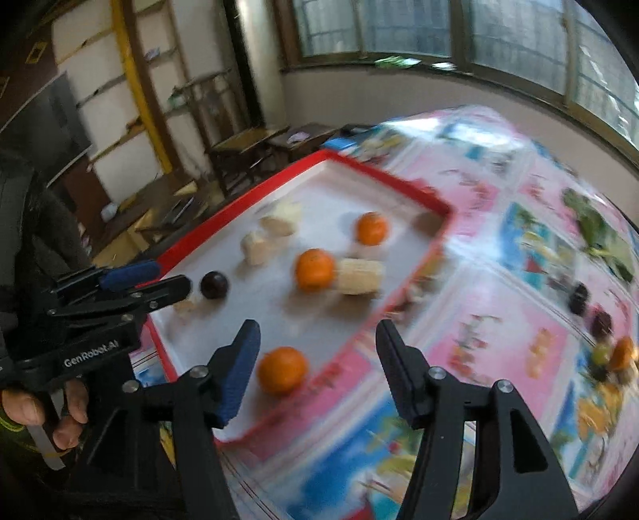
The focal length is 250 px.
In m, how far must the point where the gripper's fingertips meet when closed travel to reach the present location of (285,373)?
0.04

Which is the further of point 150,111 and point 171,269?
point 150,111

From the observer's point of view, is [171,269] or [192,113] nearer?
[171,269]

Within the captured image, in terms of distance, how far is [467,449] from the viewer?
0.11 meters

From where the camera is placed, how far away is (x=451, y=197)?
0.875ft

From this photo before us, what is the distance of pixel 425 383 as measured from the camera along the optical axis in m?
0.07

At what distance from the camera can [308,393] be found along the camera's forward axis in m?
0.16

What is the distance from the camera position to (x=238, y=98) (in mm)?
1404

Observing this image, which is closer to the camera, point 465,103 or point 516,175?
point 516,175

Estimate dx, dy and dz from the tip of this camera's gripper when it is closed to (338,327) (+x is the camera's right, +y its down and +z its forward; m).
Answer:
(0.016, 0.014, 0.059)

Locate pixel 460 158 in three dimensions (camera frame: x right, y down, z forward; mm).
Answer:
(209, -153, 288)

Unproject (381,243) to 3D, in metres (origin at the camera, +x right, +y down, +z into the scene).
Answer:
(0.061, -0.020, 0.228)

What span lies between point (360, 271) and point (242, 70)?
5.900 ft

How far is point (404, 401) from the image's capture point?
71 mm

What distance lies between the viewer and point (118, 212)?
138.0cm

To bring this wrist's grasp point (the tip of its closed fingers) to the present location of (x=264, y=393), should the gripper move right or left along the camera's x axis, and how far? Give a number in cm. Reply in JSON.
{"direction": "left", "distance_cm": 3.9}

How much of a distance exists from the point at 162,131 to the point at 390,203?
1.87 meters

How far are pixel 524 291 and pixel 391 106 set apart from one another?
1409mm

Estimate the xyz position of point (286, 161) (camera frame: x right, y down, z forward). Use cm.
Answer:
(-18.7, -63.8, 142.8)

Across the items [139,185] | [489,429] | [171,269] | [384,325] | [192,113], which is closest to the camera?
[489,429]

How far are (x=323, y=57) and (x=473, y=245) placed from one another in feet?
6.17

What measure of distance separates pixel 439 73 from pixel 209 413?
145.1 centimetres

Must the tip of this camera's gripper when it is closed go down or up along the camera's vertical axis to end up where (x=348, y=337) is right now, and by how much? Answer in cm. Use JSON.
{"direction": "down", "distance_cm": 2.0}

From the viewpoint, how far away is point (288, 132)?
132.0 centimetres

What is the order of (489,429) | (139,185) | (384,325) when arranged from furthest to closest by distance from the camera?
1. (139,185)
2. (384,325)
3. (489,429)

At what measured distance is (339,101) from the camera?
1397 millimetres

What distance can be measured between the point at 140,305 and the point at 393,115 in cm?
153.3
